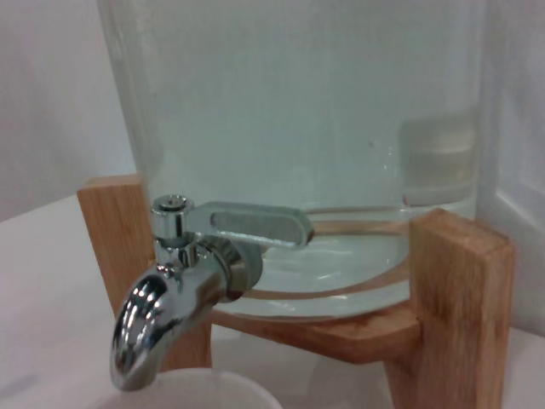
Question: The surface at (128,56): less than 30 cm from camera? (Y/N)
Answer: Y

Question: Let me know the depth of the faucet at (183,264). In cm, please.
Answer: 17.3 cm

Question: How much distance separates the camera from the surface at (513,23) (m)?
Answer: 0.281 m

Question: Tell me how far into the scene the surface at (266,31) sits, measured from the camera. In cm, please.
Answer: 16.5 cm

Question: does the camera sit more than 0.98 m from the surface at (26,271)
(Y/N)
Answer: N

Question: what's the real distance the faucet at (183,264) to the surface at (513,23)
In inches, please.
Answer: 8.9 in

